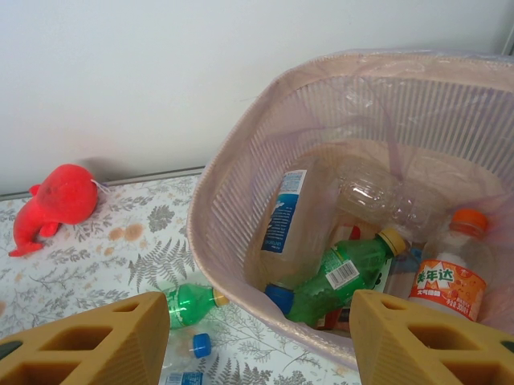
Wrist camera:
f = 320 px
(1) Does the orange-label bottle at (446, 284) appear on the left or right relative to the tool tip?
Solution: right
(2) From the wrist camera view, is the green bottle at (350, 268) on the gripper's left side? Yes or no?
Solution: no
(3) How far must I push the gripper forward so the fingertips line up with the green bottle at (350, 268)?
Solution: 19.1 centimetres
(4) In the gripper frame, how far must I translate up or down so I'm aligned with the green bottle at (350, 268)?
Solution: down: 14.5 centimetres
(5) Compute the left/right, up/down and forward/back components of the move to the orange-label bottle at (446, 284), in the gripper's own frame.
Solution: right: 17.1 centimetres, down: 12.9 centimetres, forward: 14.9 centimetres
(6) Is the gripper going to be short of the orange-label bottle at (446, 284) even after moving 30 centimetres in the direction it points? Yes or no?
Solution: no
